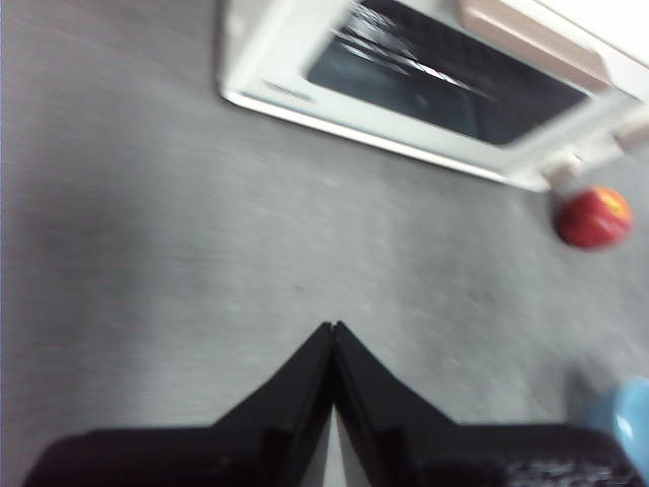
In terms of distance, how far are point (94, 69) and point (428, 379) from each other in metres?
0.356

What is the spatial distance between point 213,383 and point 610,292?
1.708ft

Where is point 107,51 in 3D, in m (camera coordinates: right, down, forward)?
(-0.166, -0.143, 0.344)

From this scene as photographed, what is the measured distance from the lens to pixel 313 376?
0.317 ft

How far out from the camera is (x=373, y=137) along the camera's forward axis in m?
0.412

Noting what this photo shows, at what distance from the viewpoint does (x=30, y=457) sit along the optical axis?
9.54 inches

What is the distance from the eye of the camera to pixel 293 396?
0.089 meters

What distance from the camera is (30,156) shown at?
0.292 m

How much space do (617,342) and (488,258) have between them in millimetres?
221

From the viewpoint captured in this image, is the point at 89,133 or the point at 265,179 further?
the point at 265,179

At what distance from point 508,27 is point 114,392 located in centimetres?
31.1

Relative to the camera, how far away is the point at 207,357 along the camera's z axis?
30.7 centimetres

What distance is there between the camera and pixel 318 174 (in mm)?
408

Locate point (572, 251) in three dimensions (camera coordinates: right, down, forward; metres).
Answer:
(0.299, 0.009, 0.577)

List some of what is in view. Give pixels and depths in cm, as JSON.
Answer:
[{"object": "bowl", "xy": [627, 421], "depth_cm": 47.1}, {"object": "oven", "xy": [295, 71], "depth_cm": 33.0}, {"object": "beige handle", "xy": [533, 40], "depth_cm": 27.4}, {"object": "apple", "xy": [593, 218], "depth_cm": 54.3}]

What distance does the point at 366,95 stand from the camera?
1.187 ft

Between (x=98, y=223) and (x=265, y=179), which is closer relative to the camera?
(x=98, y=223)

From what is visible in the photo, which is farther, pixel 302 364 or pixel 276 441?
pixel 302 364
